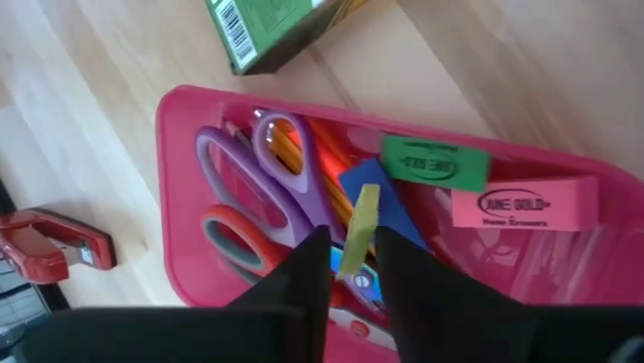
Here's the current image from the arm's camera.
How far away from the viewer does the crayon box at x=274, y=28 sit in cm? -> Approximately 14.4 centimeters.
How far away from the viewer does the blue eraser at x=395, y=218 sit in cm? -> Approximately 14.6 centimeters.
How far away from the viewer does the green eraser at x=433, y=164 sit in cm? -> Approximately 13.8 centimeters.
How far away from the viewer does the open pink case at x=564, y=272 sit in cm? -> Approximately 12.9 centimeters.
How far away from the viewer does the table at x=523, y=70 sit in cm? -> Approximately 12.4 centimeters.
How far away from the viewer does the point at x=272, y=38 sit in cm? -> Approximately 14.6 centimeters.
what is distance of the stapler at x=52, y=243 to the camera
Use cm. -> Approximately 31.6 centimeters.
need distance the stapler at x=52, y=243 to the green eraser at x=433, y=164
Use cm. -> Approximately 36.6 centimeters.
